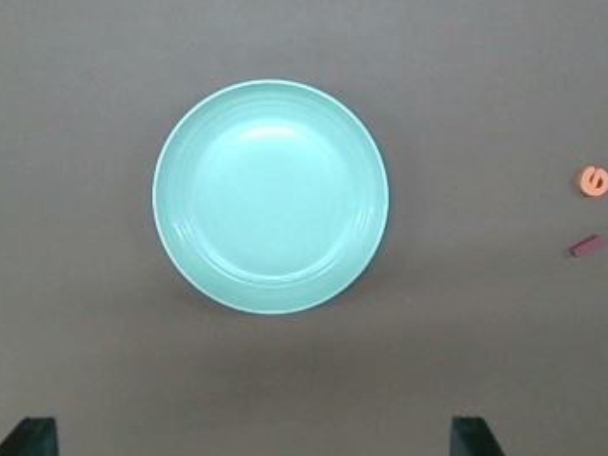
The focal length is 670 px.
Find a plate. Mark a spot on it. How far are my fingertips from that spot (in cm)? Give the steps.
Where the fingertips would meet: at (256, 432), depth ~ 16.4 cm
Plate: at (271, 182), depth ~ 57.3 cm
Ahead = object depth - fingertip depth = 57.3 - 16.4 = 40.9 cm
Right of the fingertips ~ -1.3 cm
Down from the fingertips ~ -6.1 cm
Distance = sqrt(ahead**2 + right**2 + down**2) = sqrt(40.9**2 + (-1.3)**2 + (-6.1)**2) = 41.4 cm
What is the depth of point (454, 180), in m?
0.582
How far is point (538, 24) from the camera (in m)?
0.572
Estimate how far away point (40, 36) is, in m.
0.568
